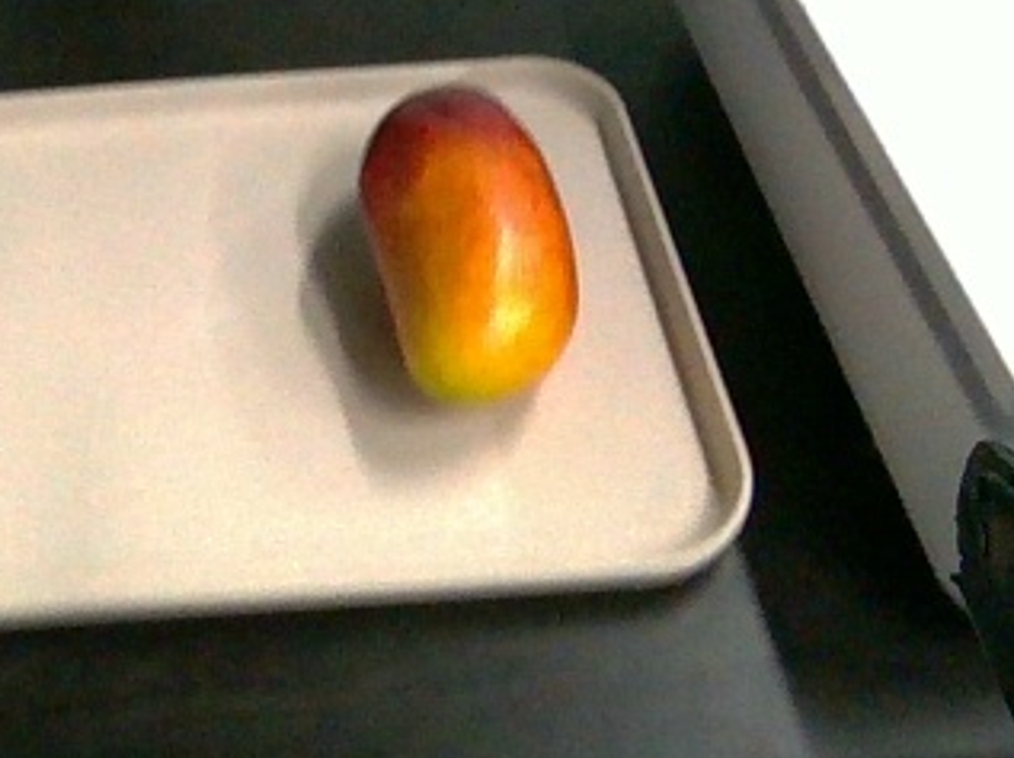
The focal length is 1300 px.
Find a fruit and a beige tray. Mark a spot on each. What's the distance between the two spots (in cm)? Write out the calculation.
Fruit: pixel (465, 219), depth ≈ 37.2 cm
Beige tray: pixel (97, 305), depth ≈ 43.0 cm
Offset in the image plane ≈ 11.9 cm
Depth offset = 43.0 - 37.2 = 5.8 cm
Total distance = √(offset in the image plane² + depth offset²) = √(11.9² + 5.8²) = 13.2 cm
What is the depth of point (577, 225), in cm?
44.0
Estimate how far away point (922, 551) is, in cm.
34.4
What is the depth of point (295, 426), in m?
0.39
